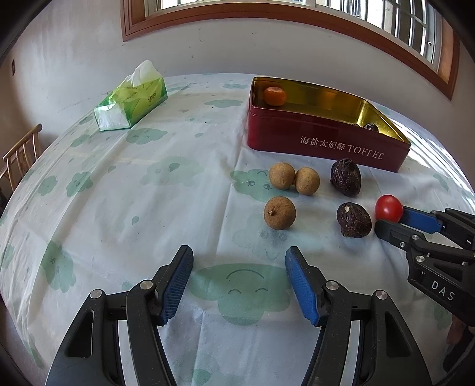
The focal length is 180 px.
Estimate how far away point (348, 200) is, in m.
0.159
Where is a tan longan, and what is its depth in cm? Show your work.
Location: (279, 210)
Edges: (263, 213), (296, 213)
Size in the image = 296 − 263 = 33 px
Real size ≈ 2.4 cm
Depth = focal length × real size / size in the image = 180 × 2.4 / 33 = 13.1 cm
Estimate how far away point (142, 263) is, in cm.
11.7
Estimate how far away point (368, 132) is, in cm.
16.2
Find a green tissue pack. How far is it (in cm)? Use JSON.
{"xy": [142, 90], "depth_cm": 25.6}
